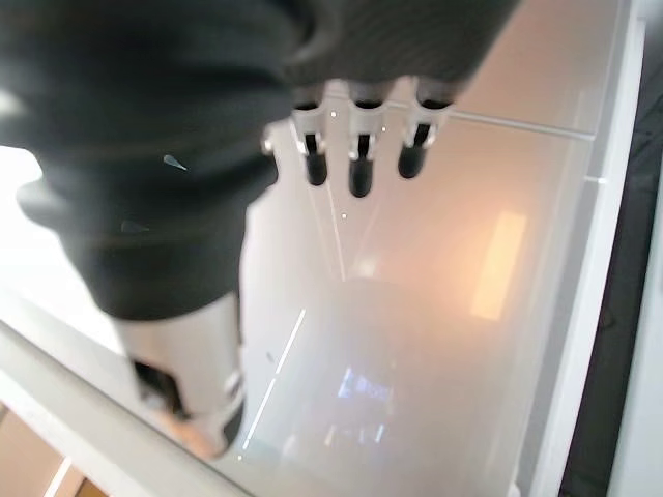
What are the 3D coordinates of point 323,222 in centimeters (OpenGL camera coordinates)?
(0.7, 4.1, -31.7)

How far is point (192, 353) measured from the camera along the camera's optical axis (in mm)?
78

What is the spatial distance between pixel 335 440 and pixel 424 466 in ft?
0.214

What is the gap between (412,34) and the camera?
0.070m

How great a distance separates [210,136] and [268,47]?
0.017 m

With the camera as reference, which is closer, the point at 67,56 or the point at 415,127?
the point at 67,56

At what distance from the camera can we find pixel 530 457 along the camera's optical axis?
0.760ft

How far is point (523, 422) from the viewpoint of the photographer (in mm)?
239

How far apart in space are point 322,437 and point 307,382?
41 millimetres

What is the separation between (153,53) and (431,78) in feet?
0.220

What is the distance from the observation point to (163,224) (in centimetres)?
6.1

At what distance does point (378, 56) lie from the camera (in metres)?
0.073

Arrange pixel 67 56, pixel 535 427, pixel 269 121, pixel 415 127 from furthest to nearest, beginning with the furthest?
pixel 535 427 > pixel 415 127 > pixel 269 121 > pixel 67 56

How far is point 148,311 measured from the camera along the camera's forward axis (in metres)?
0.070

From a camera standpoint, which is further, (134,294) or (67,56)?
(134,294)

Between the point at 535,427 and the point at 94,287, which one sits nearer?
the point at 94,287

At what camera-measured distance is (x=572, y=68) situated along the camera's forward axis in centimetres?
35.2

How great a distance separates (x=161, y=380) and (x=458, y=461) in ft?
0.775

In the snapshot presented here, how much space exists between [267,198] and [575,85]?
34.7 centimetres

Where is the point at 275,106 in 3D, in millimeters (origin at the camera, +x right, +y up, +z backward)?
(-8, 30, -61)

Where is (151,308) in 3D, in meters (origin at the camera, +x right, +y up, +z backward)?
(-0.035, -0.009, -0.070)

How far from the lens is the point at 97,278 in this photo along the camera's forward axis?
65mm

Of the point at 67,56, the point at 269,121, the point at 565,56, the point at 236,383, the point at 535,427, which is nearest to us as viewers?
the point at 67,56
